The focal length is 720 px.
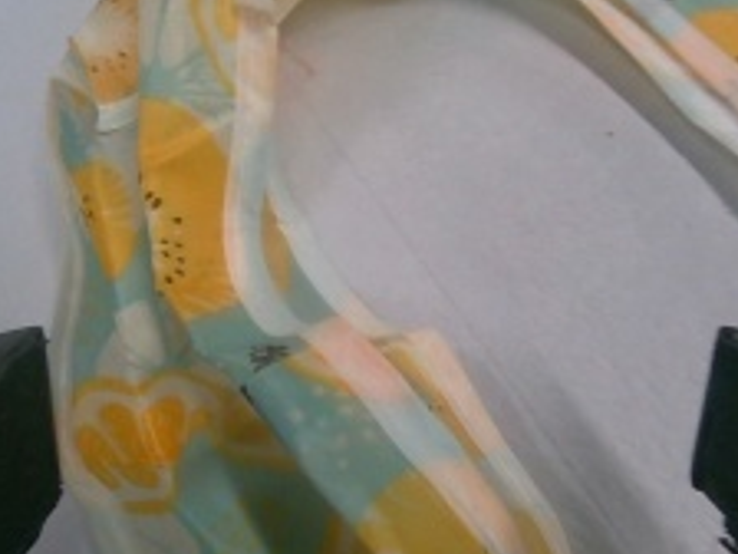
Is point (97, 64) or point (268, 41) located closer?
point (268, 41)

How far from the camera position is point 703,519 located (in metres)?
0.12

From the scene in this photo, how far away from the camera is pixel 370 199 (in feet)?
0.48

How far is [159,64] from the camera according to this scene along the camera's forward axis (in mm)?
129

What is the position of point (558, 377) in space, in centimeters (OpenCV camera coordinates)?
(3.3, 1.8, 12.9)

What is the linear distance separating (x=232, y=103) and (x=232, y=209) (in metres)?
0.02

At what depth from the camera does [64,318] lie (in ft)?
0.45

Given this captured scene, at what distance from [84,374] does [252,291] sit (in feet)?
0.12

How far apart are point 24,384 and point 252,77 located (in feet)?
0.24

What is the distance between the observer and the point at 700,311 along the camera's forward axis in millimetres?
133

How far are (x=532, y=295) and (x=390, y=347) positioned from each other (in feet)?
0.10

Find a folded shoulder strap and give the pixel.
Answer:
(271, 334)

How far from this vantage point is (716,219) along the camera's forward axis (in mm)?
141

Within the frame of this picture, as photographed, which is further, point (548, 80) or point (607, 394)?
point (548, 80)

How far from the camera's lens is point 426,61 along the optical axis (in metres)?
0.16

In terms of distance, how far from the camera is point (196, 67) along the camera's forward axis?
129mm

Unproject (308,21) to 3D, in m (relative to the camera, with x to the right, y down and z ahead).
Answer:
(-0.015, -0.059, 0.169)

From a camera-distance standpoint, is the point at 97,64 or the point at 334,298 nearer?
the point at 334,298
